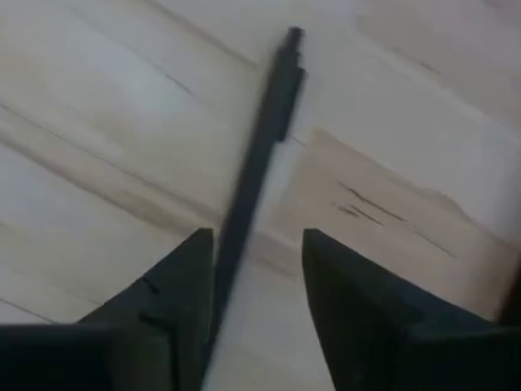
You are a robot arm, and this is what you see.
How far is the black pen seen at column 268, row 114 from the end of the gripper fingers? A rough figure will do.
=> About 6 cm.
